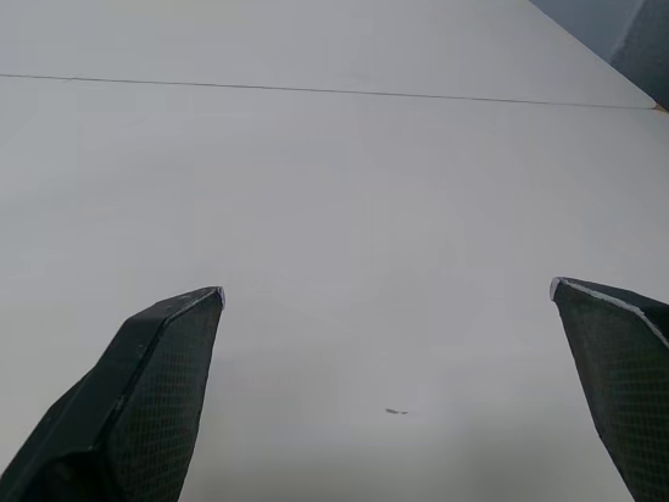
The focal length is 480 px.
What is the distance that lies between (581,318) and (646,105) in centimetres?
31.9

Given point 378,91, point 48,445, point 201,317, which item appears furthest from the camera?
point 378,91

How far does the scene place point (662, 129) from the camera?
30.5cm

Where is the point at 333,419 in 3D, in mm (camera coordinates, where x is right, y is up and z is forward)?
(0, -44, 125)

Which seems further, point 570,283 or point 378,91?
point 378,91

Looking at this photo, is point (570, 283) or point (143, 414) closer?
point (143, 414)

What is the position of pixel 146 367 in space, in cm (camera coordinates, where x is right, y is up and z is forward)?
(-2.6, -1.6, 6.6)

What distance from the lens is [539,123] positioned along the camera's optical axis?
282mm

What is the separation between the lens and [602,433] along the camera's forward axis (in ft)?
0.273

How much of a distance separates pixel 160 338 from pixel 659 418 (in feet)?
0.241

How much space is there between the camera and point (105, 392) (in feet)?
0.207

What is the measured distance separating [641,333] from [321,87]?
0.764ft

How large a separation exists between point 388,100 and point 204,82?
102mm

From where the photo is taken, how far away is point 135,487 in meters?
0.064

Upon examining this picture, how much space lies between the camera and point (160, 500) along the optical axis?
0.071 metres

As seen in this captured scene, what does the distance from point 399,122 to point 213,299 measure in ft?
0.609

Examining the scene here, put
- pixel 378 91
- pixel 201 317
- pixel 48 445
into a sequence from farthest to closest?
pixel 378 91
pixel 201 317
pixel 48 445

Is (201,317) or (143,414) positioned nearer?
(143,414)

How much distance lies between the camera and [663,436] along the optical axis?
0.066m

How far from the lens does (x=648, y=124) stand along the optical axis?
0.307 metres

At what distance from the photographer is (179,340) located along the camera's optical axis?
79mm

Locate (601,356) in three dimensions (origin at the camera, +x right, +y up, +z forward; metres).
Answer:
(0.047, -0.018, 0.083)

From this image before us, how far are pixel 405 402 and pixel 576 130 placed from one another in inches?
8.94
